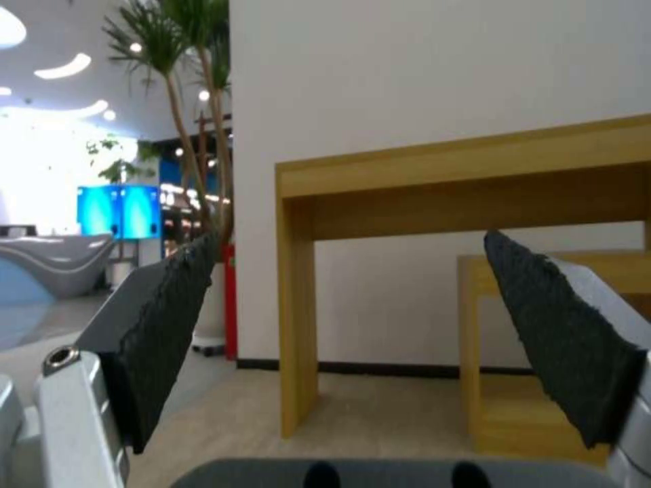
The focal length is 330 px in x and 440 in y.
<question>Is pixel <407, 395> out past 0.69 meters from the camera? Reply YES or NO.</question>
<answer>YES.</answer>
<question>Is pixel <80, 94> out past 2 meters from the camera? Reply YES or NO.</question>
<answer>YES.</answer>
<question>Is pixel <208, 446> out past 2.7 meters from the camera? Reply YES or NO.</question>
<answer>NO.</answer>
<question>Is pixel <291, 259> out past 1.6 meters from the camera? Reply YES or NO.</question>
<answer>NO.</answer>
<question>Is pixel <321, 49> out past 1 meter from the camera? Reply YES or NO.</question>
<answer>YES.</answer>
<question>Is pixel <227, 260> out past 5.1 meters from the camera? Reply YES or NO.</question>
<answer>NO.</answer>
